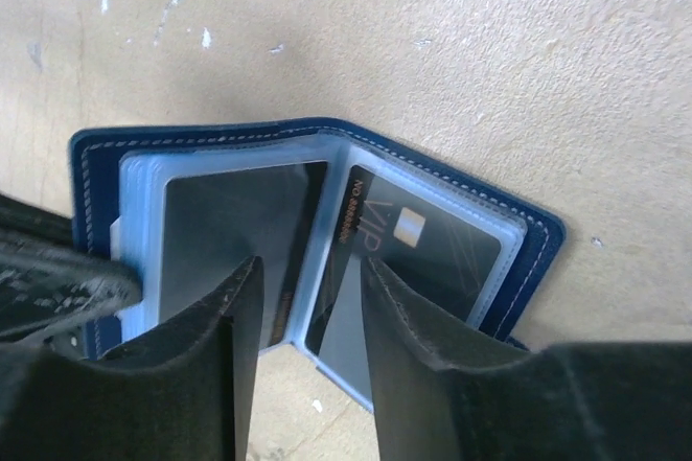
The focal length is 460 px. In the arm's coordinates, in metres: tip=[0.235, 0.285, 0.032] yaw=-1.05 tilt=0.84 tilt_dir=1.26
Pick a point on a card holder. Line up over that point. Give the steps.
Card holder: at (207, 204)
Going straight down, the gripper lands at: (334, 251)
Offset right in the image ≈ -0.013 m
Offset up in the image ≈ 0.025 m
Image right, in the arm's axes = (cos(yaw), sin(yaw)) = (cos(-1.05), sin(-1.05)) = (0.498, -0.867)
Image up, in the arm's axes = (-sin(yaw), cos(yaw)) = (0.867, 0.498)
Move = offset right × image right + offset up × image up = -0.013 × (0.498, -0.867) + 0.025 × (0.867, 0.498) = (0.015, 0.024) m
Target = tip + move = (0.235, 0.285) + (0.015, 0.024) = (0.250, 0.309) m
Distance to move = √(0.015² + 0.024²) = 0.028 m
Lined up to begin with (within 0.02 m)? 0.028 ≥ 0.02, so no
